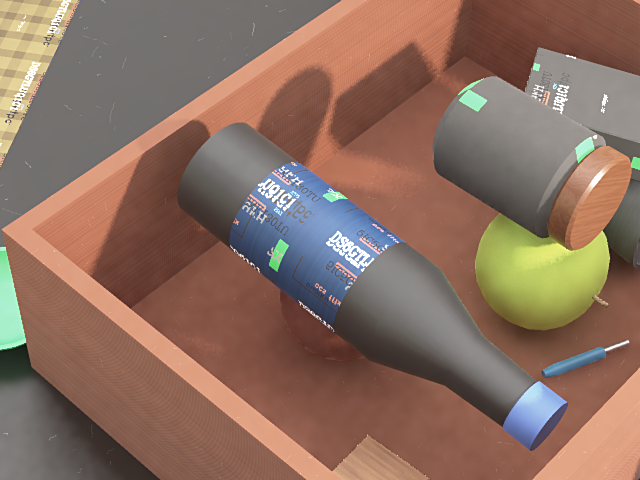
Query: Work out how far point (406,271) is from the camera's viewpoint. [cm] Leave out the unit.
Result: 68.6
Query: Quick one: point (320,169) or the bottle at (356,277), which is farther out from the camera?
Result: point (320,169)
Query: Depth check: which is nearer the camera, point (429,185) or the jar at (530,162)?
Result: jar at (530,162)
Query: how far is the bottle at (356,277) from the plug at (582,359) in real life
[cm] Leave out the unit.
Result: 18.3
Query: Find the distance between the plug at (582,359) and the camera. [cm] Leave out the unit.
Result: 79.9
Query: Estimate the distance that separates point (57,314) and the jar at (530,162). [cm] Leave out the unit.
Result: 26.2
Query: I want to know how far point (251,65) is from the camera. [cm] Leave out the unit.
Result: 79.5
